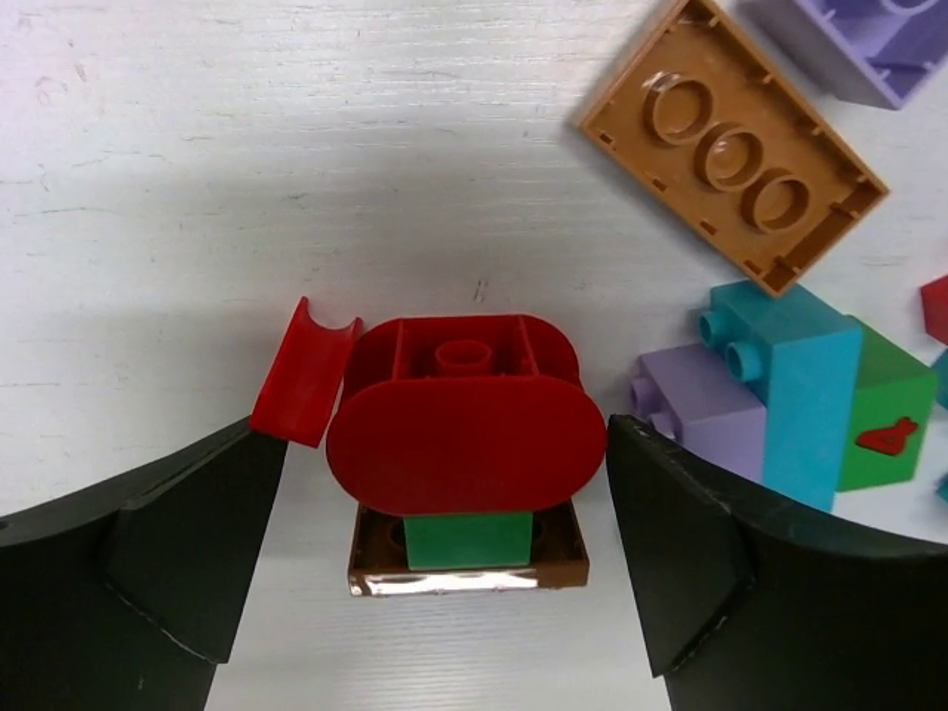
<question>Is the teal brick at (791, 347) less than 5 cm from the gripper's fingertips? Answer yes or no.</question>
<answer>No.</answer>
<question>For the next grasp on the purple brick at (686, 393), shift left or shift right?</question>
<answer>Right.</answer>
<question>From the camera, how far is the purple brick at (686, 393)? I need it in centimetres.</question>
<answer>14.0 cm.</answer>
